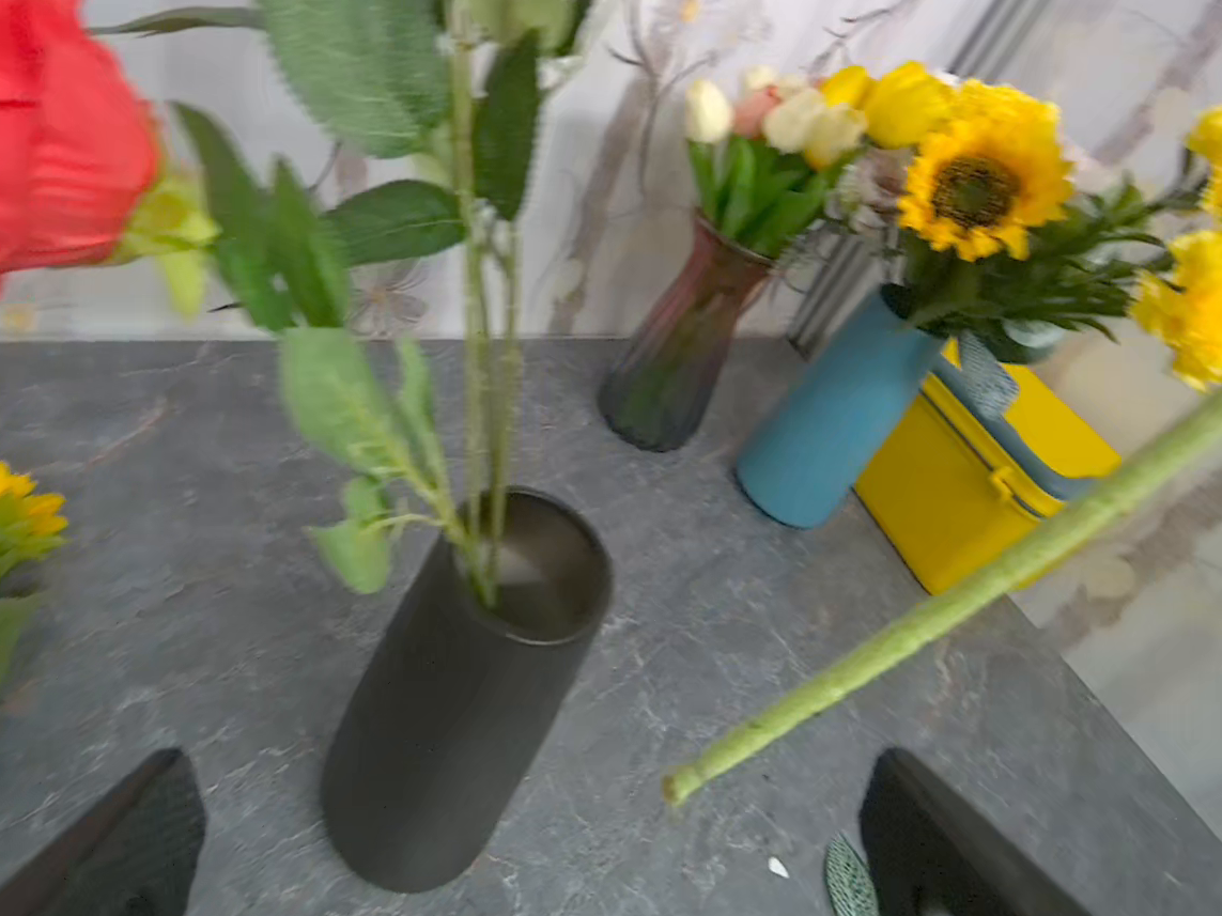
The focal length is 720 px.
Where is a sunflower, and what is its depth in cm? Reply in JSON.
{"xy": [987, 182], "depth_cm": 44.5}
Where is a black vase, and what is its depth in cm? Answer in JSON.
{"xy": [474, 671], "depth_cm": 25.9}
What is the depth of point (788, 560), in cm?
63.8
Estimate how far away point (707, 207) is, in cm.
56.1
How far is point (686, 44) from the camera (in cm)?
65.0
